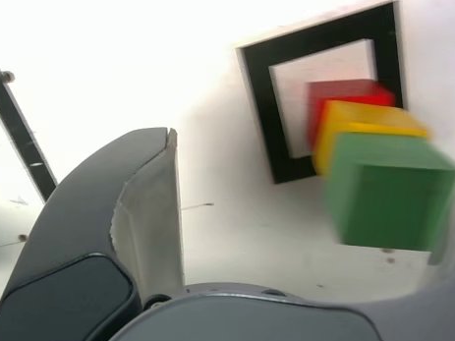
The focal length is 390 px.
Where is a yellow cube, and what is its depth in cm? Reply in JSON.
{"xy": [344, 117], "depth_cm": 19.6}
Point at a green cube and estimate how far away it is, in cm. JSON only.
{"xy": [389, 184], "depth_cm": 15.7}
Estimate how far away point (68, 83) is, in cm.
28.0
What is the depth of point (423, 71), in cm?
24.5
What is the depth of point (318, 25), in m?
0.241
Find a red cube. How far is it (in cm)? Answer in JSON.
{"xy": [362, 90], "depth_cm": 22.8}
